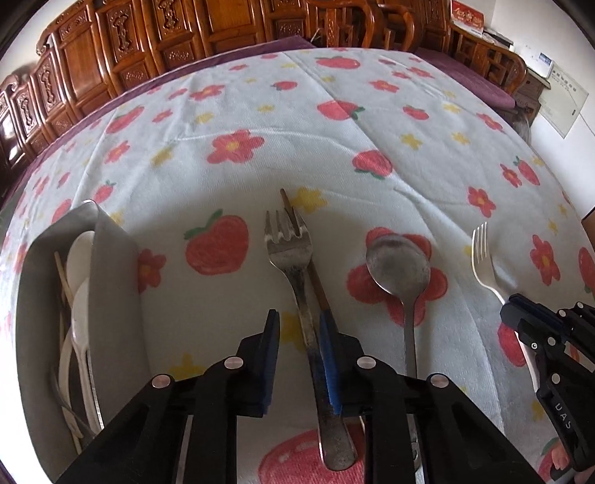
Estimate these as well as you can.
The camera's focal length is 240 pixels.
Is the thin dark brown wooden chopstick at (318, 286) nearer to the camera than pixel (483, 201), or the other way round? thin dark brown wooden chopstick at (318, 286)
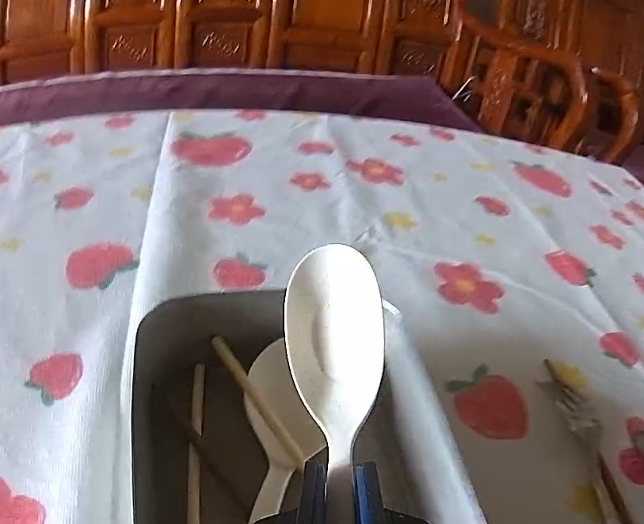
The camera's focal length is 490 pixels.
Is the white spoon at (334, 355) nearer to the camera than the tray at (152, 387), or the other way round? white spoon
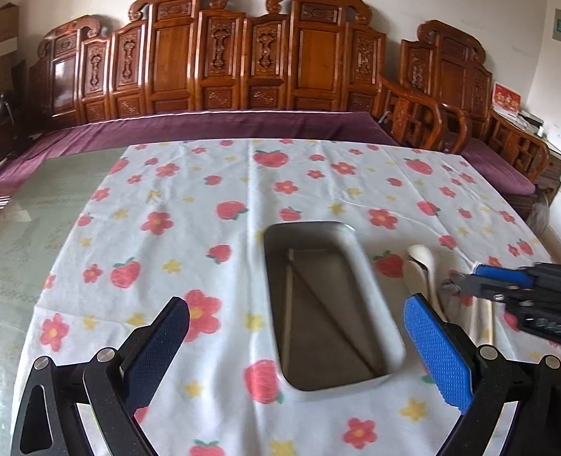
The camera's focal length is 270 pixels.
Is the chopstick at (288, 312) nearer to the camera than pixel (454, 358), or the other way round? pixel (454, 358)
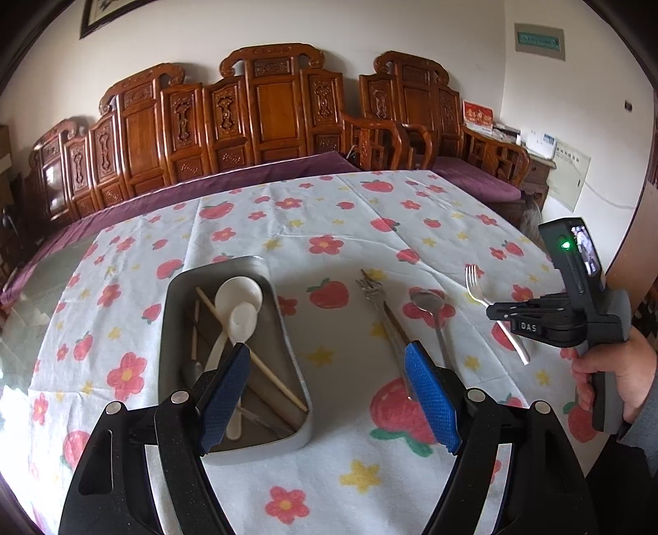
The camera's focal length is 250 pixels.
Is pixel (323, 102) nearer to the camera than pixel (342, 346), or the other way round? pixel (342, 346)
